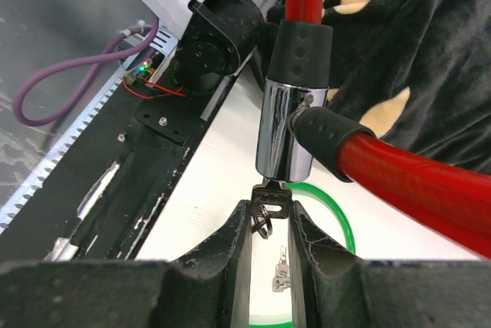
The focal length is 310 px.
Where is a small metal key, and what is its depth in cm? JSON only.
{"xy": [280, 284], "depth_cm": 39.7}
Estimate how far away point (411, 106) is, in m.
0.390
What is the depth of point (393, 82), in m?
0.372
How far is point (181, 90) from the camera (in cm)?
40.8
